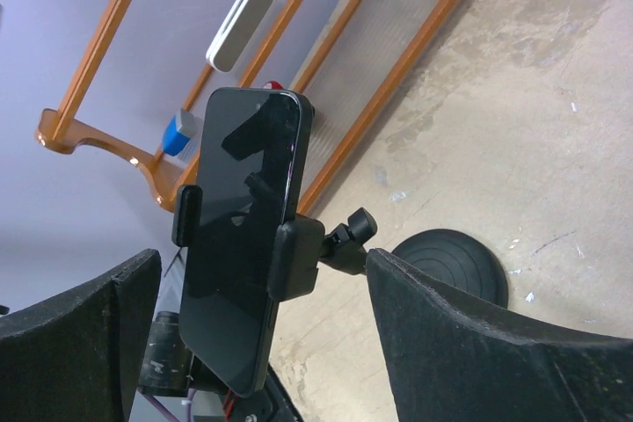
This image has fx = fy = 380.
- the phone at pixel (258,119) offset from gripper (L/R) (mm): left: 2
